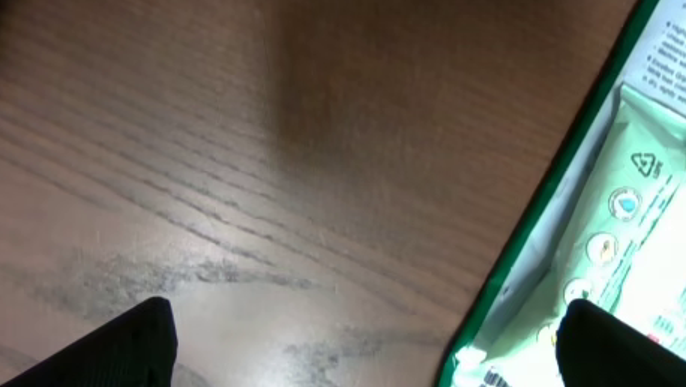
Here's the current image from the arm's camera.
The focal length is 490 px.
In the gripper's forward direction, the gap from the tips to the green glove package @ (661,233) measures 0.080 m.
Lining my fingers up with the green glove package @ (661,233) takes a sideways move of 0.113 m to the right.
